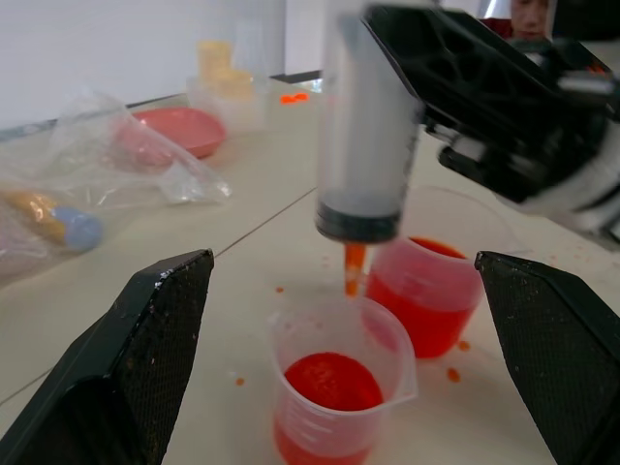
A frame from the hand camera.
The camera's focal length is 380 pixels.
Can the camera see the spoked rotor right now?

Nope.

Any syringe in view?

Yep.

